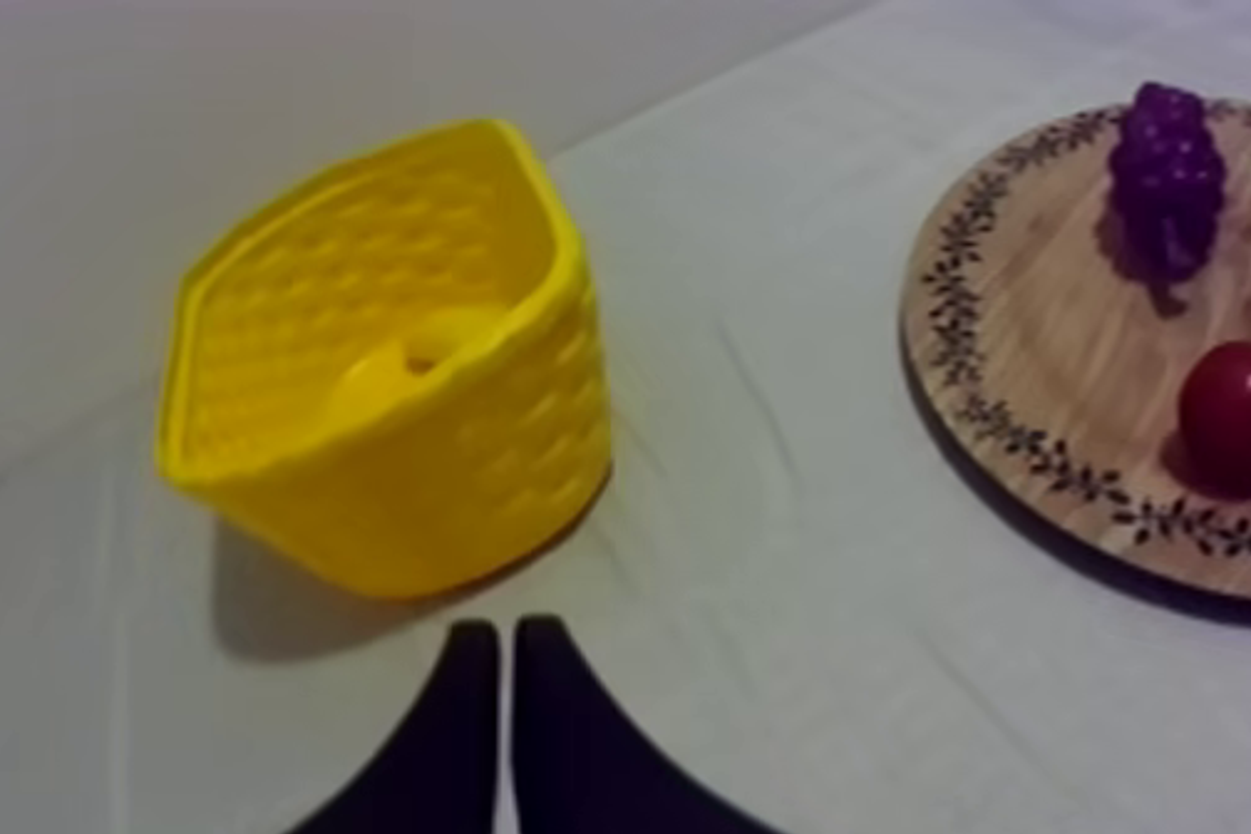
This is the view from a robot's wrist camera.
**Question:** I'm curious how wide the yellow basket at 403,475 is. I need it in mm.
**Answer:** Around 185 millimetres, I'd say.

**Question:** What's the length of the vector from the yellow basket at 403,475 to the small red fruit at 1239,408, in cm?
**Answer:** It comes to 30.4 centimetres.

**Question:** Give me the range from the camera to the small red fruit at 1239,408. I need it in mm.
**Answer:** Somewhere near 252 millimetres.

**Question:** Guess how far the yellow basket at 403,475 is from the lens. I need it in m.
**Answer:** About 0.350 metres.

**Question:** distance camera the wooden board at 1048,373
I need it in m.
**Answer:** Around 0.344 metres.

